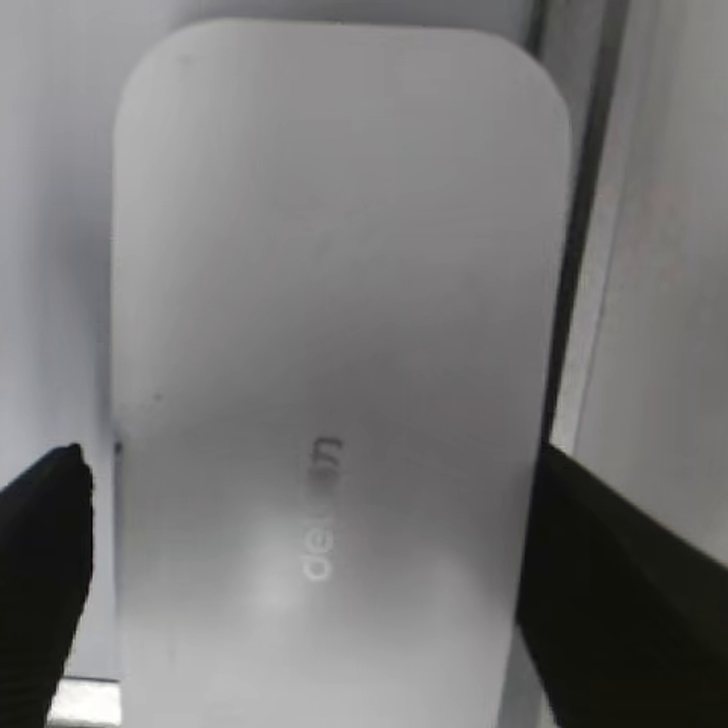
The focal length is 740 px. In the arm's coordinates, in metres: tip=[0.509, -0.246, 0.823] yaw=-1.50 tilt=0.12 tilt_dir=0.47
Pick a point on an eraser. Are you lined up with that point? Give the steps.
Eraser: pixel (337, 381)
Where the gripper would land: (295, 492)
Offset right in the picture ≈ 0.007 m
Offset up in the picture ≈ 0.022 m
Picture right, in the arm's axes = (cos(yaw), sin(yaw)) = (cos(-1.50), sin(-1.50)) = (0.071, -0.997)
Picture up, in the arm's axes = (-sin(yaw), cos(yaw)) = (0.997, 0.071)
Move = offset right * picture right + offset up * picture up = 0.007 * (0.071, -0.997) + 0.022 * (0.997, 0.071) = (0.022, -0.005) m
Target = tip + move = (0.509, -0.246) + (0.022, -0.005) = (0.531, -0.251) m
Distance to move = sqrt(0.022^2 + (-0.005)^2) = 0.023 m
Lined up (within 0.02 m)? 0.023 >= 0.02, so no
